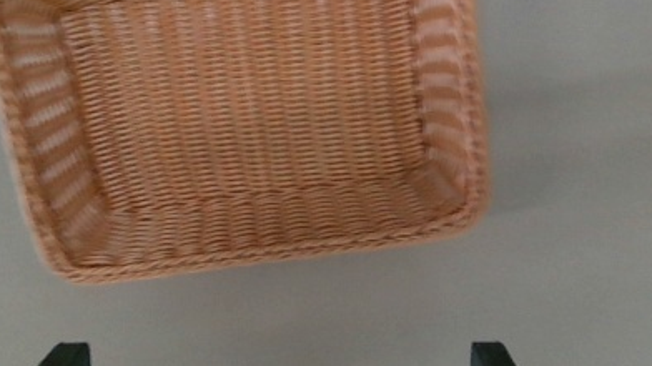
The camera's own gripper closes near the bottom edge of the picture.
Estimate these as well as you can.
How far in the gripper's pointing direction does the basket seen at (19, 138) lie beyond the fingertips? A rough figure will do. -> It's 12 inches.
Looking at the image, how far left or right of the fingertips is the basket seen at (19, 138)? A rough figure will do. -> From here, 8 inches left.
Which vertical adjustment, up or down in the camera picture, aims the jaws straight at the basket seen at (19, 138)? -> Should be up.
